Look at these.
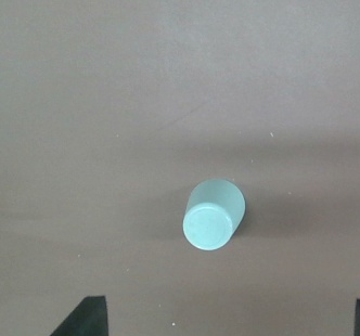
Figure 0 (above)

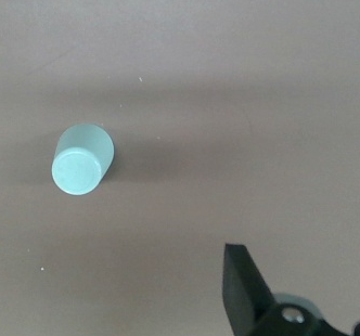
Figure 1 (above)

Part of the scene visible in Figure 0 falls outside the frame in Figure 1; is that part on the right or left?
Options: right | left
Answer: left
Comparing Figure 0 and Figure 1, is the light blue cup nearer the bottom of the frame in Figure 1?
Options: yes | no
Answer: no
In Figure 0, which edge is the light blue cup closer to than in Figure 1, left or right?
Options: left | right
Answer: right
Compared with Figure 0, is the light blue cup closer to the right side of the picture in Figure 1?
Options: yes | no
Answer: no
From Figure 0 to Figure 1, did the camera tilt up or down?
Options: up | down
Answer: down
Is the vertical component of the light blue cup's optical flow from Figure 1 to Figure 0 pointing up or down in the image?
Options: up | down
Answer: down
